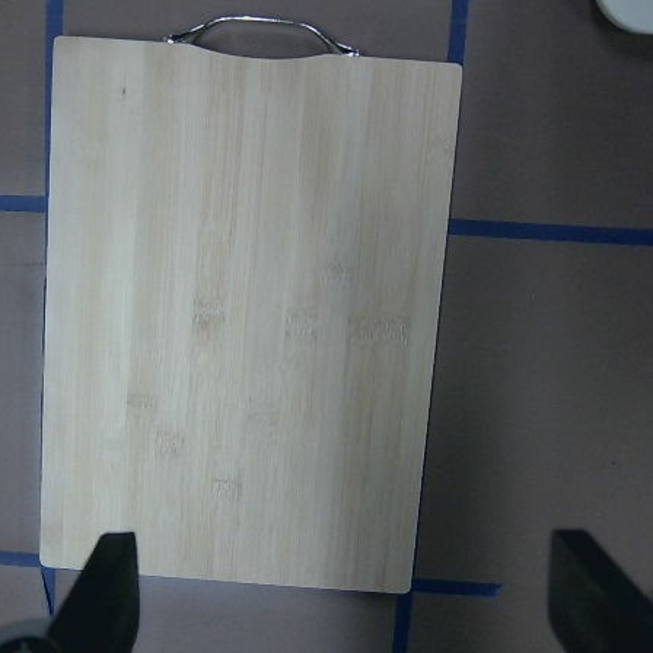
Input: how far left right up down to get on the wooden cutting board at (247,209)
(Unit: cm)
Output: Jog 3.8 centimeters left and 8.7 centimeters up.
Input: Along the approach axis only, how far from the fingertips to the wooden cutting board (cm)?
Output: 26.1 centimeters from the fingertips.
